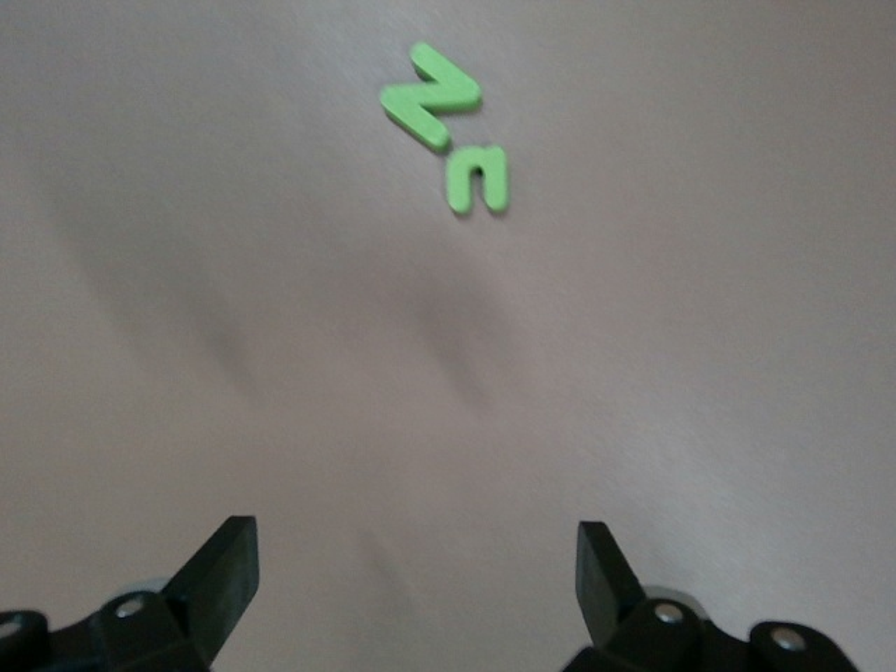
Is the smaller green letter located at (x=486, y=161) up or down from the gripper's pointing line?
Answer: It's up in the gripper's frame.
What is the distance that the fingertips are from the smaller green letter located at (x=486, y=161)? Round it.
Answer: The gap is 14 cm.
